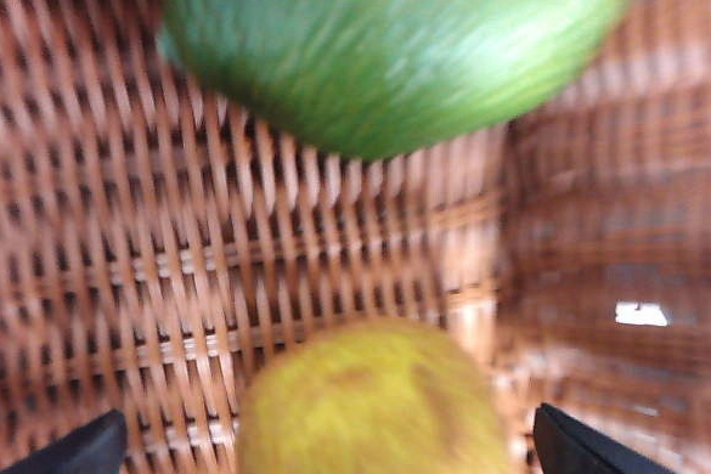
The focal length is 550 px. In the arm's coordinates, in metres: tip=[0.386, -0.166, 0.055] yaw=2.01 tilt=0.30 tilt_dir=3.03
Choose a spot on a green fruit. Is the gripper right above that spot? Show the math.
Green fruit: at (389, 65)
Going straight down, the gripper lands at: (336, 422)
Offset right in the picture ≈ 0.005 m
Offset up in the picture ≈ 0.069 m
Picture right, in the arm's axes = (cos(yaw), sin(yaw)) = (cos(2.01), sin(2.01)) = (-0.425, 0.905)
Picture up, in the arm's axes = (-sin(yaw), cos(yaw)) = (-0.905, -0.425)
Move = offset right × picture right + offset up × picture up = 0.005 × (-0.425, 0.905) + 0.069 × (-0.905, -0.425) = (-0.065, -0.025) m
Target = tip + move = (0.386, -0.166) + (-0.065, -0.025) = (0.321, -0.191) m
Distance to move = √((-0.065)² + (-0.025)²) = 0.070 m
Lined up (within 0.02 m)? 0.070 ≥ 0.02, so no
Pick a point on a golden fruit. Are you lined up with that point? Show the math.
Golden fruit: at (379, 467)
Going straight down, the gripper lands at: (336, 422)
Offset right in the picture ≈ 0.003 m
Offset up in the picture ≈ 0.002 m
Picture right, in the arm's axes = (cos(yaw), sin(yaw)) = (cos(2.01), sin(2.01)) = (-0.425, 0.905)
Picture up, in the arm's axes = (-sin(yaw), cos(yaw)) = (-0.905, -0.425)
Move = offset right × picture right + offset up × picture up = 0.003 × (-0.425, 0.905) + 0.002 × (-0.905, -0.425) = (-0.003, 0.002) m
Target = tip + move = (0.386, -0.166) + (-0.003, 0.002) = (0.383, -0.164) m
Distance to move = √((-0.003)² + 0.002²) = 0.004 m
Lined up (within 0.02 m)? 0.004 < 0.02, so yes
